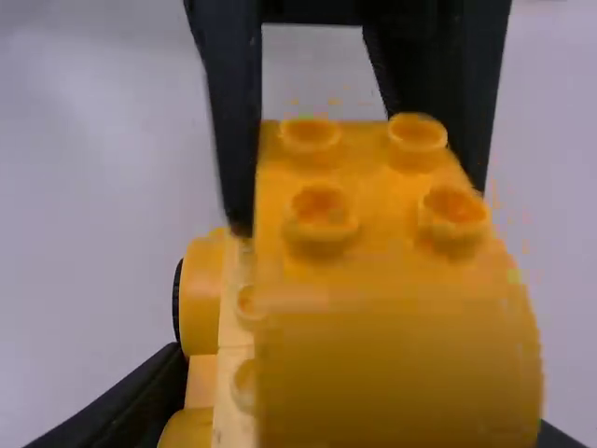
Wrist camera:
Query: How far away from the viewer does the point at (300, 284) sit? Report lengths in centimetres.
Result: 4.1 centimeters.
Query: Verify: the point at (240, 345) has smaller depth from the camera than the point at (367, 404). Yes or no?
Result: No.
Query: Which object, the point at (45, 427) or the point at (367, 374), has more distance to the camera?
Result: The point at (45, 427).
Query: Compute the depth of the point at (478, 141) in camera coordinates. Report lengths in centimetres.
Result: 6.2 centimeters.
